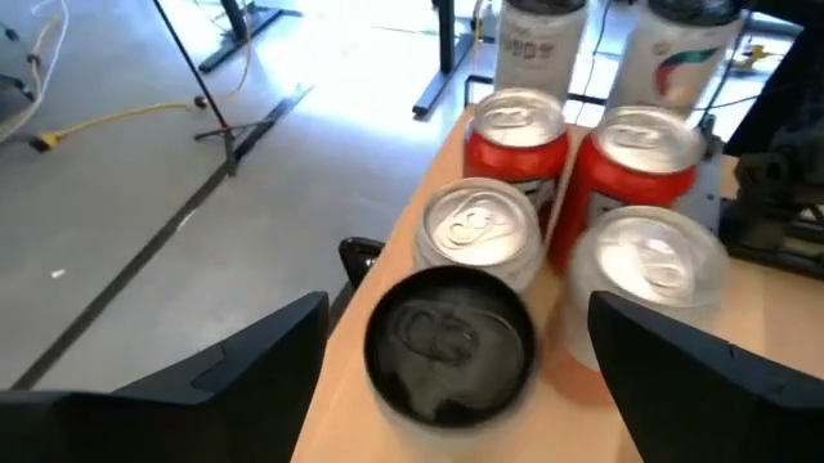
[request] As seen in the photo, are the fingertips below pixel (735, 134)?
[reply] Yes.
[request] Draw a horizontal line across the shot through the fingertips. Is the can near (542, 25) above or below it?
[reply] Above.
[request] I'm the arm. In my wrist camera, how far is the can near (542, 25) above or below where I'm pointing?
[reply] Up: 3.5 inches.
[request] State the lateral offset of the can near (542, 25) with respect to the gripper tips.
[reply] Right: 2.6 inches.
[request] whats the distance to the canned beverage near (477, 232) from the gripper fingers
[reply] 3.6 inches.
